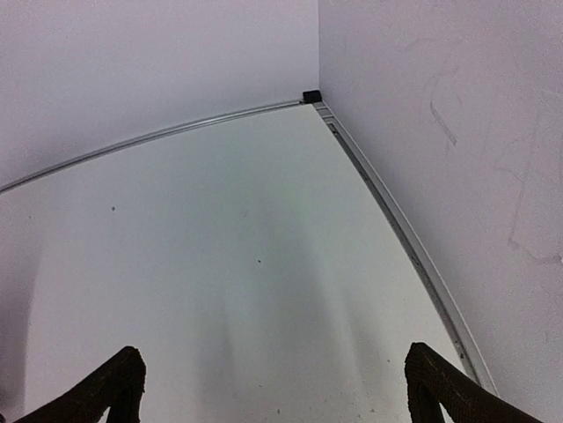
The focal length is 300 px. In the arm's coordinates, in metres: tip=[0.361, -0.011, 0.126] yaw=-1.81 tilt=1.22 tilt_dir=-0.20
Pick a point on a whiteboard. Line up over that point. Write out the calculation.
Whiteboard: pixel (231, 250)
Where the gripper would land: (293, 406)
Gap right in the image ≈ -0.056 m
Gap up in the image ≈ 0.145 m
Image right, in the arm's axes = (cos(yaw), sin(yaw)) = (cos(-1.81), sin(-1.81)) = (-0.237, -0.972)
Image up, in the arm's axes = (-sin(yaw), cos(yaw)) = (0.972, -0.237)
Move = gap right × image right + gap up × image up = -0.056 × (-0.237, -0.972) + 0.145 × (0.972, -0.237) = (0.154, 0.020) m
Target = tip + move = (0.361, -0.011) + (0.154, 0.020) = (0.515, 0.009) m
Distance to move = √(0.154² + 0.020²) = 0.155 m
Already lined up (within 0.02 m)? 0.155 ≥ 0.02, so no
